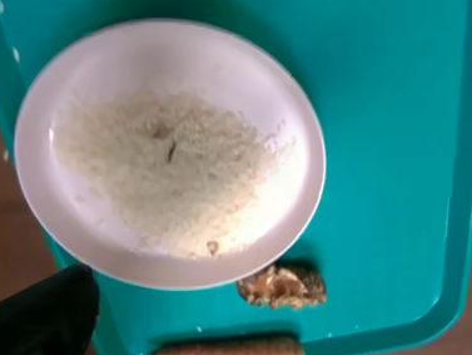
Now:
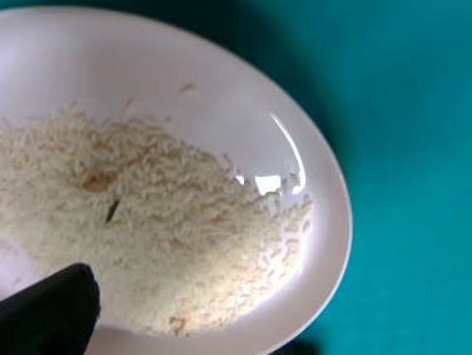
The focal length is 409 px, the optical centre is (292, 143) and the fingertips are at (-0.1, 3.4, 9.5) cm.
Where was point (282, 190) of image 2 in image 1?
[278, 133]
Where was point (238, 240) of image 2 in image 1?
[252, 173]
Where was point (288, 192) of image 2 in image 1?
[282, 134]
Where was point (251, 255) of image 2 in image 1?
[261, 185]
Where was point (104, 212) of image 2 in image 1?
[166, 153]
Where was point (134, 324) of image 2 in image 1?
[182, 250]
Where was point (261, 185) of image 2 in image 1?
[264, 130]
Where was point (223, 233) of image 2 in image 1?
[242, 168]
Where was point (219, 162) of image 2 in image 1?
[237, 116]
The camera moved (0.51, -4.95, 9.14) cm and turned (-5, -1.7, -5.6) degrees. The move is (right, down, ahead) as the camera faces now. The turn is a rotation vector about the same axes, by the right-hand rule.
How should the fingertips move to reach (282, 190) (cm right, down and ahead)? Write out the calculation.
Match in image 1: (278, 133)
Lens distortion: small
Corrected for the turn = (278, 133) rotated by (5, 1.7, 5.6) degrees = (293, 96)
Disparity in y = 96 − 190 = -94 px
Pixels from centre = 96 − 143 = -47 px
Depth = (focal length × move down − pixels from centre × move ahead) / disparity = (409 × (-4.95) − (-47) × 9.14) / (-94) = (-2024.55 − (-429.58)) / (-94) = -1594.97 / (-94) = 17.0 cm
Right of the camera = (x − centre x) × depth / focal length = (282 − 292) × 17.0 / 409 = -0.4 cm
Down from the camera = (y − centre y) × depth / focal length = (190 − 143) × 17.0 / 409 = 2.0 cm
From the fingertips = (right, down, depth) − fingertips = (-0.4, 2.0, 17.0) − (-0.1, 3.4, 9.5) = (-0.3, -1.4, 7.5) cm
Is that point where the fingertips would close? no
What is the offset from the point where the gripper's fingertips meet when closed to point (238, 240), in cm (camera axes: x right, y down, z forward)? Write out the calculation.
Match in image 1: (252, 173)
Lens distortion: small
Corrected for the turn = (252, 173) rotated by (5, 1.7, 5.6) degrees = (263, 134)
Disparity in y = 134 − 240 = -106 px
Pixels from centre = 134 − 143 = -9 px
Depth = (focal length × move down − pixels from centre × move ahead) / disparity = (409 × (-4.95) − (-9) × 9.14) / (-106) = (-2024.55 − (-82.26)) / (-106) = -1942.29 / (-106) = 18.3 cm
Right of the camera = (x − centre x) × depth / focal length = (238 − 292) × 18.3 / 409 = -2.4 cm
Down from the camera = (y − centre y) × depth / focal length = (240 − 143) × 18.3 / 409 = 4.3 cm
From the fingertips = (right, down, depth) − fingertips = (-2.4, 4.3, 18.3) − (-0.1, 3.4, 9.5) = (-2.3, 0.9, 8.8) cm
Is that point where the fingertips would close? no
